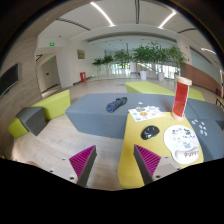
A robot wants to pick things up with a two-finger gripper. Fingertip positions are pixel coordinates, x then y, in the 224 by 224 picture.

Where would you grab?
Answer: [[142, 130], [149, 140]]

